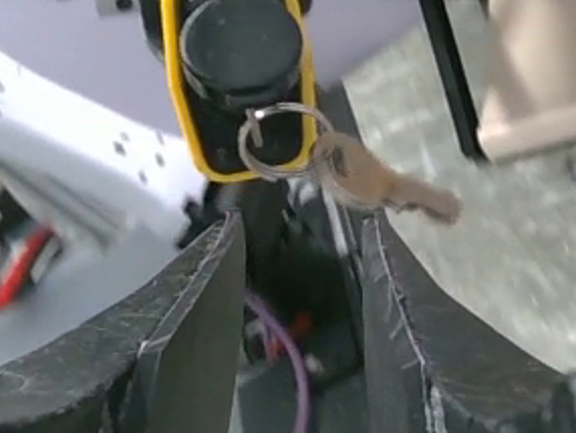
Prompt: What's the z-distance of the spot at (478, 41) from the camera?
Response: Close to 71.3 centimetres.

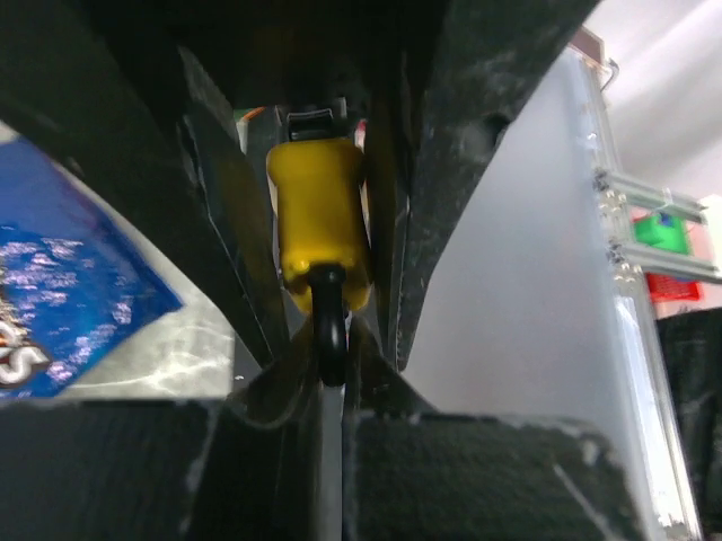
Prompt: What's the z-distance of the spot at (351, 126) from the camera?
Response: Close to 12.9 centimetres.

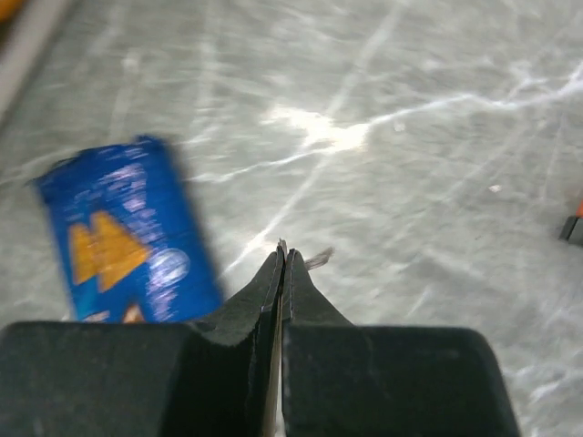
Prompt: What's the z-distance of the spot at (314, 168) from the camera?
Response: Close to 28.2 centimetres.

